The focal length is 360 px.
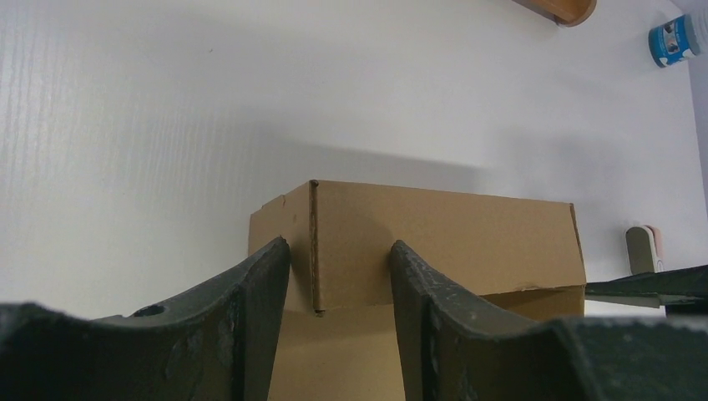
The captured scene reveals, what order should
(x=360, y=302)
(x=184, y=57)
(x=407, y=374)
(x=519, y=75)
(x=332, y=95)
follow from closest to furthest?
(x=407, y=374) → (x=360, y=302) → (x=184, y=57) → (x=332, y=95) → (x=519, y=75)

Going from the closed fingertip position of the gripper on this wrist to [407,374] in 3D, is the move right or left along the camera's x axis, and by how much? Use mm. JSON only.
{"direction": "right", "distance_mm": 21}

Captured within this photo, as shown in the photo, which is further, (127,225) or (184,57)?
(184,57)

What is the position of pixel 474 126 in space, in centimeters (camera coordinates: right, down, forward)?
(10.9, -6.8, 32.3)

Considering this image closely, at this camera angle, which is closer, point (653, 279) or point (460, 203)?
point (460, 203)

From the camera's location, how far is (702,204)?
582 mm

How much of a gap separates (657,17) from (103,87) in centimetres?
77.4

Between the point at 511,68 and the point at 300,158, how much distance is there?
254mm

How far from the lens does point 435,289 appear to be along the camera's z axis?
0.298 ft

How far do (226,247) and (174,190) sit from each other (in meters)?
0.042

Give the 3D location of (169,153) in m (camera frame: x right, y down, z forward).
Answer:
(-0.100, -0.027, 0.196)

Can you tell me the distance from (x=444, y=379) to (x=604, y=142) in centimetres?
49.0

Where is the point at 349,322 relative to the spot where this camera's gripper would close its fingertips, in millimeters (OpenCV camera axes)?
(4, 61, 87)

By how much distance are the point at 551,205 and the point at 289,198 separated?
0.156 meters

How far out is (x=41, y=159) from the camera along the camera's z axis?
0.550 feet

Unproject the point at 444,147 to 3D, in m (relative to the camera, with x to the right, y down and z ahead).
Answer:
(0.077, -0.046, 0.301)

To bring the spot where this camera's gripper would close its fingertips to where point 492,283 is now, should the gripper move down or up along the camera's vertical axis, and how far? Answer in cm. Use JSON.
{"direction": "down", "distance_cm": 2.2}

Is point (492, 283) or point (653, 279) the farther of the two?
point (653, 279)

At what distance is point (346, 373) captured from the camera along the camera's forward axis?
0.759 feet

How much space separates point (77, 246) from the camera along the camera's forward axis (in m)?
0.171

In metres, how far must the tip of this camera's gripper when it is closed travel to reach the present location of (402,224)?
0.029

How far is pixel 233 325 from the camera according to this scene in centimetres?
8.1

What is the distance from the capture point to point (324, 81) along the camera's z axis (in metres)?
0.250

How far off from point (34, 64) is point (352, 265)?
180 mm

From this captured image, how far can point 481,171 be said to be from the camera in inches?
12.61

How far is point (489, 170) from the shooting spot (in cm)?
32.7

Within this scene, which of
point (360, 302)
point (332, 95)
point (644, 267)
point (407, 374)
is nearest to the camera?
point (407, 374)
